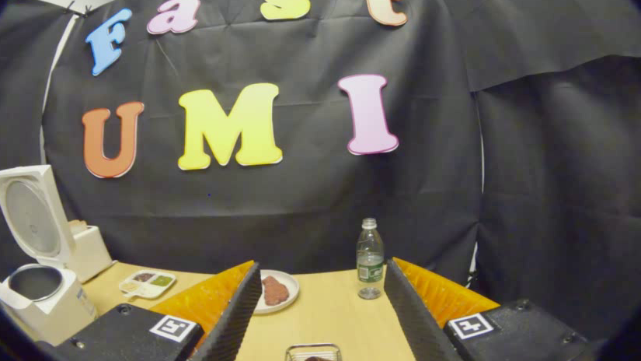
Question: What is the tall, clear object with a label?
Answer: It is a plastic bottle.

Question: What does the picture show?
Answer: A gripper's two orange-and-black fingers reach over a table with a white appliance with its lid open, a divided dish, a plate of brown food and a bottle, in front of a black cloth with colourful letters.

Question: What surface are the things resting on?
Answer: They are on a light wood-coloured table.

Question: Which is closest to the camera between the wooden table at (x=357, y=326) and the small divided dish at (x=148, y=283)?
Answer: wooden table

